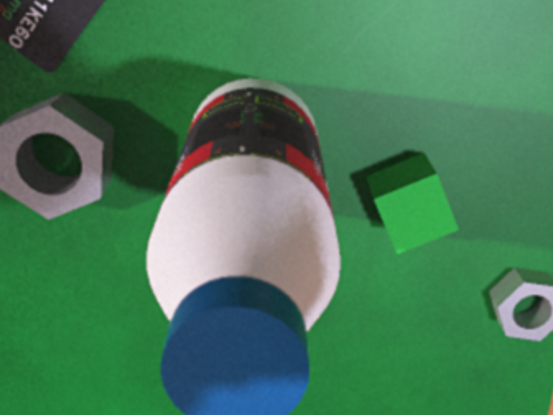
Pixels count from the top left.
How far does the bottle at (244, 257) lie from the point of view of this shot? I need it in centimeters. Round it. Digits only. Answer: 16
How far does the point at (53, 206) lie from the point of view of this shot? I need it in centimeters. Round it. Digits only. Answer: 28
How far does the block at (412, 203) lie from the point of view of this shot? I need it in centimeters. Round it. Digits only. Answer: 27
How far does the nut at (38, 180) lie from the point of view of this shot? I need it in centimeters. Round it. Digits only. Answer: 29
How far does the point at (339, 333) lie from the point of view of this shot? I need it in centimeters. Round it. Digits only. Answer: 32
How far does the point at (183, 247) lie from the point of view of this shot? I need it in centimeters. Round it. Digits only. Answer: 17
